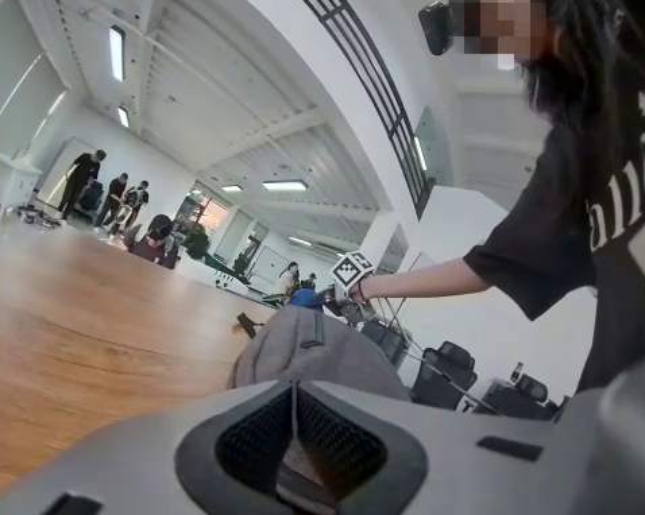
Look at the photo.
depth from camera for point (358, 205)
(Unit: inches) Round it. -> 139 inches.
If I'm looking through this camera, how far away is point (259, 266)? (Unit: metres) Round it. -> 5.28 metres.
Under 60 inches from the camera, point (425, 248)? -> No.
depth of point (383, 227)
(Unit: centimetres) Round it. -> 274 centimetres.
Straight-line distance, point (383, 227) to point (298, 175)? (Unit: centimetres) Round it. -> 169 centimetres.
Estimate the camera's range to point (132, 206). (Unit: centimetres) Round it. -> 350 centimetres.
